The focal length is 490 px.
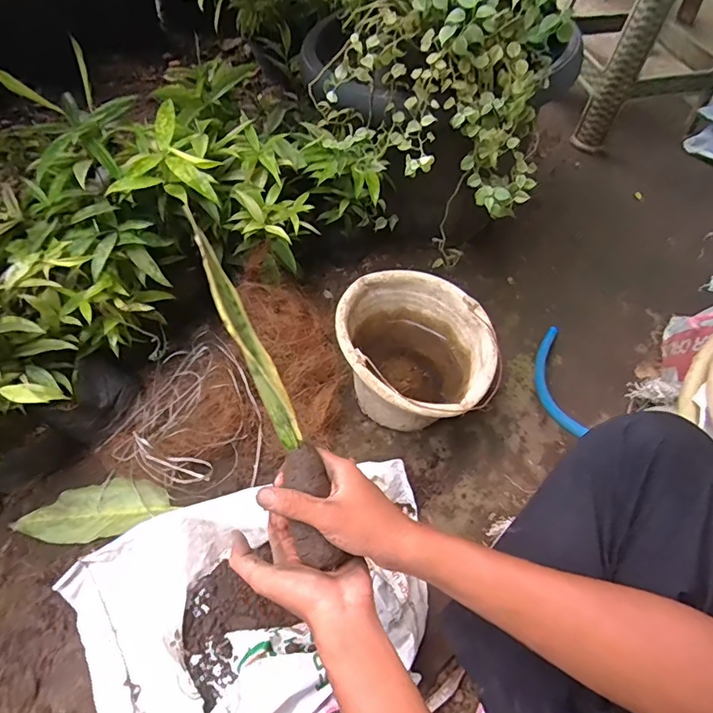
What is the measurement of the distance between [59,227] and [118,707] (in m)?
0.613

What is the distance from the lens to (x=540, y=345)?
0.879 metres

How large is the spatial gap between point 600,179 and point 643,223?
0.151m

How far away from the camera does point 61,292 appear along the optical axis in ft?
2.162

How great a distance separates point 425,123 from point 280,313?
0.353m

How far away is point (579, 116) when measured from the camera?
1.210 m

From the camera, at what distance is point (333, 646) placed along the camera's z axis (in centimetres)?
36.7

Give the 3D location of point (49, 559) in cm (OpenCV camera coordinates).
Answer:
(-41.6, 27.5, 65.8)

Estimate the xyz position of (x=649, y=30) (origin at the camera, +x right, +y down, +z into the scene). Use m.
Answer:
(0.606, -0.673, 1.002)

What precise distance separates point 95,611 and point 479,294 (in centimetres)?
82.0

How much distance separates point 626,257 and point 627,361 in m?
0.357

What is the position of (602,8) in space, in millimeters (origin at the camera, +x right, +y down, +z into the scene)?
(790, -1117, 1559)

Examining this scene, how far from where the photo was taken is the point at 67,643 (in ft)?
2.006

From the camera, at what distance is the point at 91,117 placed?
0.663 m

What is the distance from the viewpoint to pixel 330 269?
3.309 feet

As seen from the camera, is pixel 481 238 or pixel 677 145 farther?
pixel 677 145

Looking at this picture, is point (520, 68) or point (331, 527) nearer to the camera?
point (331, 527)

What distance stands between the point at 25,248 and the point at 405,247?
0.661m

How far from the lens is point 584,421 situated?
0.831 metres

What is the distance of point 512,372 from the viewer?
86.1 cm

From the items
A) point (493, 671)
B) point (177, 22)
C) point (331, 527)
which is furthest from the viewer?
point (177, 22)

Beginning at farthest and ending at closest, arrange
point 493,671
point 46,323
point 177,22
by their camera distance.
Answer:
1. point 177,22
2. point 46,323
3. point 493,671

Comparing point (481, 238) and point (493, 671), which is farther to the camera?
point (481, 238)
